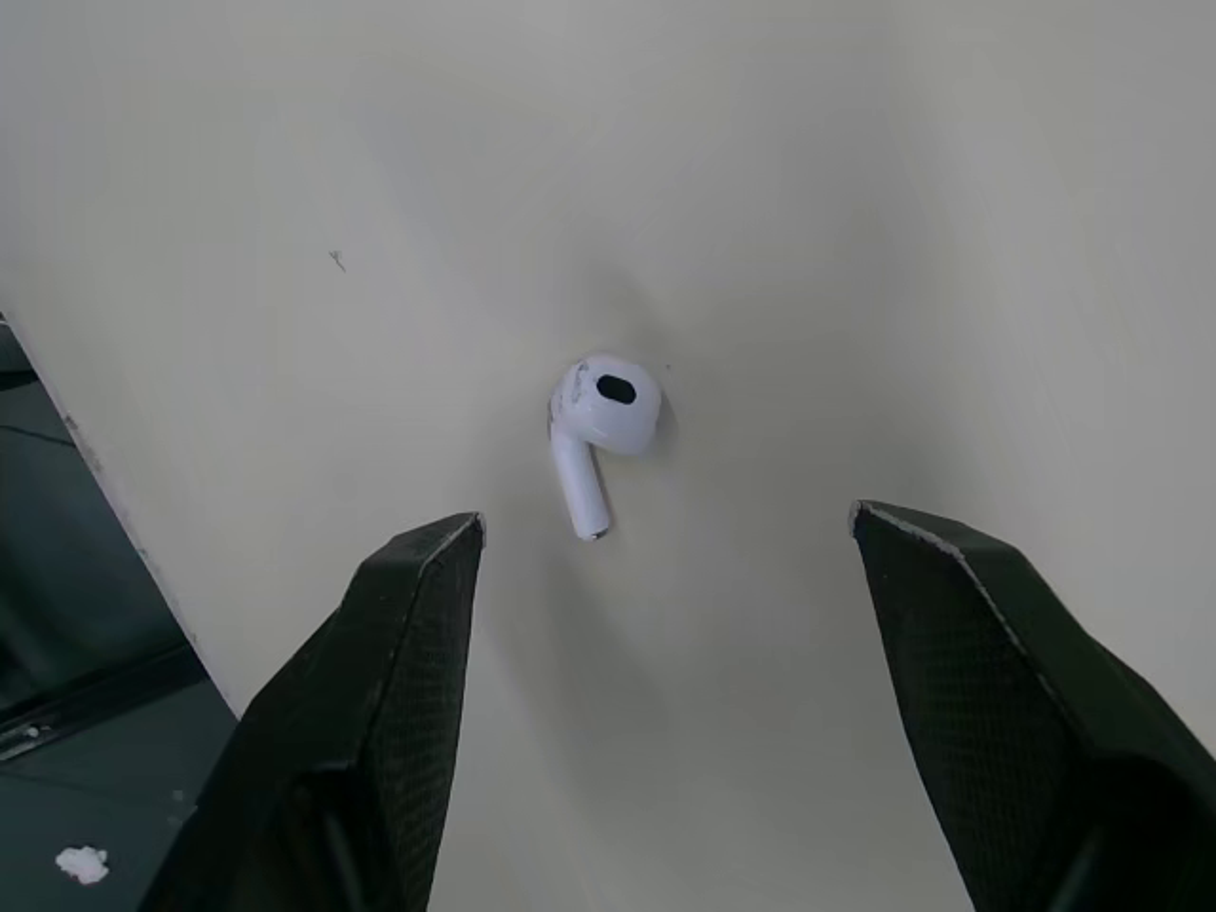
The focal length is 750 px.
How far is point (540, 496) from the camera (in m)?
0.126
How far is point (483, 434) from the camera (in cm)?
12.3
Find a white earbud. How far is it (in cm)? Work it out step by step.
Position in the image: (605, 399)
Opposite edges: (564, 494), (628, 364)
Size in the image = sqrt((628 - 564)**2 + (494 - 364)**2) = 145 px
Physical size ~ 2.4 cm
Depth = focal length * physical size / size in the image = 750 * 2.4 / 145 = 12.4 cm
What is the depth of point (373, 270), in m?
0.117
